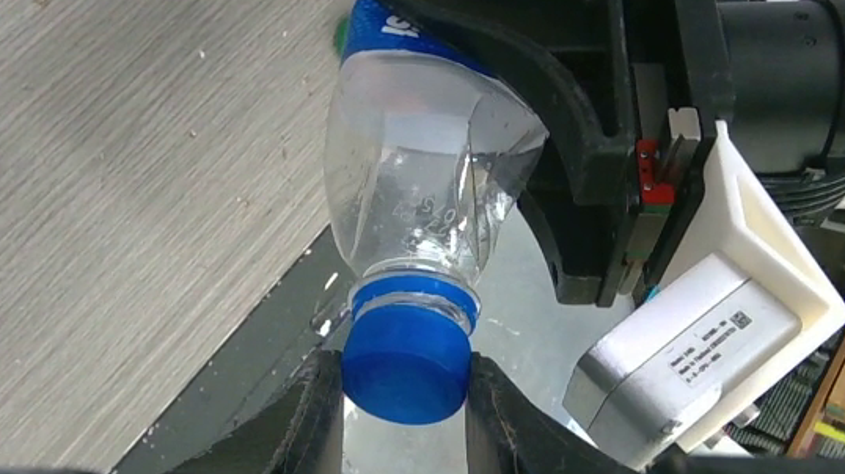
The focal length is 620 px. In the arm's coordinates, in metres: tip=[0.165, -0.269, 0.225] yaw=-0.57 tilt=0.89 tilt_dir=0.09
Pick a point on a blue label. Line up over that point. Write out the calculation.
Blue label: at (376, 27)
Going straight down, the gripper lands at: (93, 200)
Gap right in the image ≈ 0.043 m
Gap up in the image ≈ 0.074 m
Image right, in the arm's axes = (cos(yaw), sin(yaw)) = (cos(-0.57), sin(-0.57)) = (0.842, -0.540)
Image up, in the arm's axes = (-sin(yaw), cos(yaw)) = (0.540, 0.842)
Move = gap right · image right + gap up · image up = 0.043 · (0.842, -0.540) + 0.074 · (0.540, 0.842) = (0.076, 0.039) m
New position = tip + move = (0.165, -0.269) + (0.076, 0.039) = (0.241, -0.230) m
Length of the move = √(0.076² + 0.039²) = 0.085 m
Lined up already (within 0.02 m)? 0.085 ≥ 0.02, so no
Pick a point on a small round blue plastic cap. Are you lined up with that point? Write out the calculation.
Small round blue plastic cap: at (407, 355)
Going straight down, the gripper lands at: (93, 200)
Gap right in the image ≈ -0.013 m (as if seen from straight overhead; perspective puts the point's pixel right of the landing spot)
Gap up in the image ≈ 0.011 m (as if seen from straight overhead; perspective puts the point's pixel below the landing spot)
Image right, in the arm's axes = (cos(yaw), sin(yaw)) = (cos(-0.57), sin(-0.57)) = (0.842, -0.540)
Image up, in the arm's axes = (-sin(yaw), cos(yaw)) = (0.540, 0.842)
Move = gap right · image right + gap up · image up = -0.013 · (0.842, -0.540) + 0.011 · (0.540, 0.842) = (-0.005, 0.016) m
New position = tip + move = (0.165, -0.269) + (-0.005, 0.016) = (0.160, -0.253) m
Length of the move = √((-0.005)² + 0.016²) = 0.017 m
Lined up (within 0.02 m)? 0.017 < 0.02, so yes
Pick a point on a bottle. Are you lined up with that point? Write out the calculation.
Bottle: at (432, 143)
Going straight down, the gripper lands at: (93, 200)
Gap right in the image ≈ 0.028 m
Gap up in the image ≈ 0.045 m
Image right, in the arm's axes = (cos(yaw), sin(yaw)) = (cos(-0.57), sin(-0.57)) = (0.842, -0.540)
Image up, in the arm's axes = (-sin(yaw), cos(yaw)) = (0.540, 0.842)
Move = gap right · image right + gap up · image up = 0.028 · (0.842, -0.540) + 0.045 · (0.540, 0.842) = (0.048, 0.023) m
New position = tip + move = (0.165, -0.269) + (0.048, 0.023) = (0.213, -0.246) m
Length of the move = √(0.048² + 0.023²) = 0.053 m
Lined up (within 0.02 m)? 0.053 ≥ 0.02, so no
